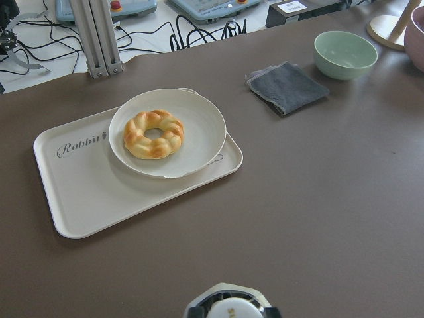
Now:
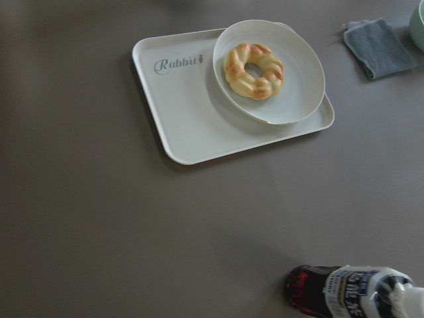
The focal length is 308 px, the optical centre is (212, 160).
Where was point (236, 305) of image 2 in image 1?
out of view
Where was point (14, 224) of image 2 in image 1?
out of view
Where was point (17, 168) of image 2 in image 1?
out of view
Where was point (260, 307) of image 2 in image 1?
out of view
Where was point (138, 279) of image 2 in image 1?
out of view
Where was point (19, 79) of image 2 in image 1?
out of view
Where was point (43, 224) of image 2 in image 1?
out of view
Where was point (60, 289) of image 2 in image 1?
out of view
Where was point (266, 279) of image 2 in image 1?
out of view
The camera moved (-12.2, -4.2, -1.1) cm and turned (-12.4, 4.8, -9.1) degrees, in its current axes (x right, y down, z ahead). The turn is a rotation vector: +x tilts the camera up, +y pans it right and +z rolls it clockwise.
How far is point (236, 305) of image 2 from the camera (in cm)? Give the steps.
In image 1: out of view, so can't triangulate
Depth ≈ 40.1 cm
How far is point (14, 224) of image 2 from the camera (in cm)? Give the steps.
In image 1: out of view, so can't triangulate
Depth ≈ 38.5 cm
